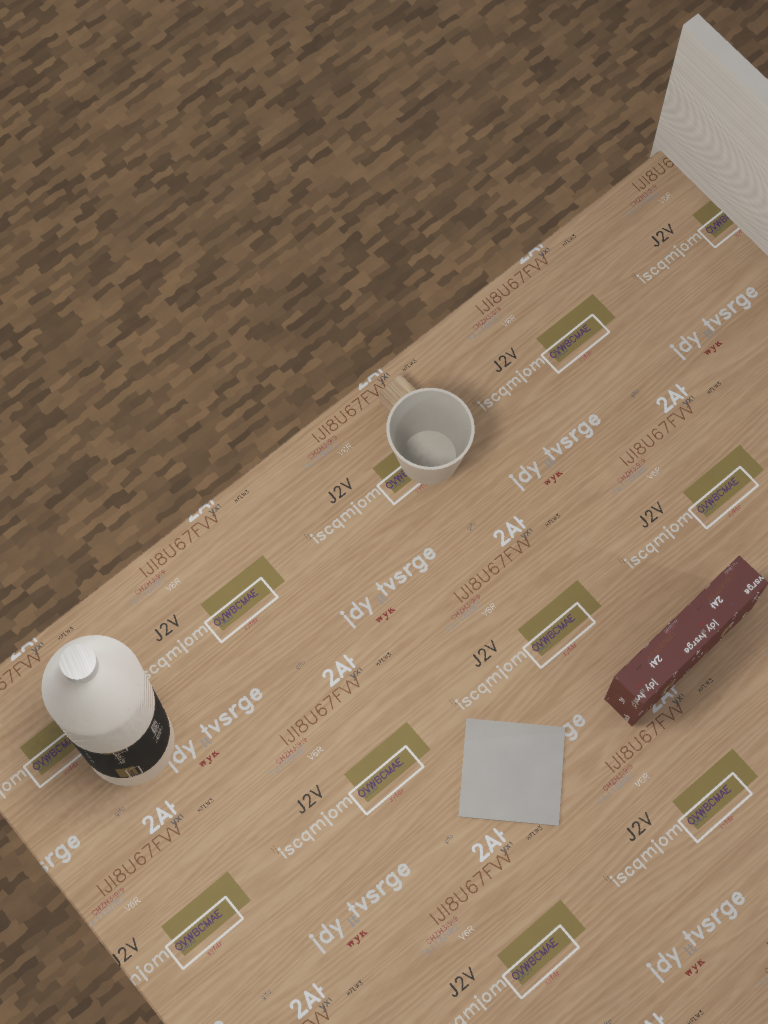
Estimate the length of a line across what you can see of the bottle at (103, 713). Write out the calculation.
Physical size ≈ 8.4 cm
Edges: (66, 735), (151, 687)
Apparent size = √((151 - 66)² + (735 - 687)²) = 98 px
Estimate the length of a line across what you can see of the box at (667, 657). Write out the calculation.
Physical size ≈ 19.0 cm
Edges: (615, 709), (756, 571)
Apparent size = √((756 - 615)² + (709 - 571)²) = 197 px
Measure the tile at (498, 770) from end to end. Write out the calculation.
Physical size ≈ 9.7 cm
Edges: (462, 767), (561, 776)
Apparent size = √((561 - 462)² + (776 - 767)²) = 99 px
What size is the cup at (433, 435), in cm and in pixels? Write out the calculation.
Physical size ≈ 9.0 cm
Edges: (412, 392), (452, 473)
Apparent size = √((452 - 412)² + (473 - 392)²) = 90 px
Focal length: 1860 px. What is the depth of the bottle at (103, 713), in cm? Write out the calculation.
Depth = focal length × physical size / apparent size = 1860 × 8.4 / 98 = 159.4 cm
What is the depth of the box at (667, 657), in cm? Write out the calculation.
Depth = focal length × physical size / apparent size = 1860 × 19.0 / 197 = 179.4 cm
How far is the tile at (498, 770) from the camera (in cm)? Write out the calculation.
Depth = focal length × physical size / apparent size = 1860 × 9.7 / 99 = 182.2 cm
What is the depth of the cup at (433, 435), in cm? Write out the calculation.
Depth = focal length × physical size / apparent size = 1860 × 9.0 / 90 = 186.0 cm
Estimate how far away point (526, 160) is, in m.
3.077
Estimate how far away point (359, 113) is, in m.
3.109
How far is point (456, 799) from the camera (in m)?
1.795
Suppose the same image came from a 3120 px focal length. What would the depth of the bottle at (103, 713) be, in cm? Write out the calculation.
Depth = focal length × physical size / apparent size = 3120 × 8.4 / 98 = 267.4 cm
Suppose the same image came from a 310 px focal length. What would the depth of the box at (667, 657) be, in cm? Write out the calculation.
Depth = focal length × physical size / apparent size = 310 × 19.0 / 197 = 29.9 cm
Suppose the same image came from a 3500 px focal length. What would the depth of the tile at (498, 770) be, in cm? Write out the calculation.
Depth = focal length × physical size / apparent size = 3500 × 9.7 / 99 = 342.9 cm
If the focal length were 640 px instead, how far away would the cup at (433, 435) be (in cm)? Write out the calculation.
Depth = focal length × physical size / apparent size = 640 × 9.0 / 90 = 64.0 cm
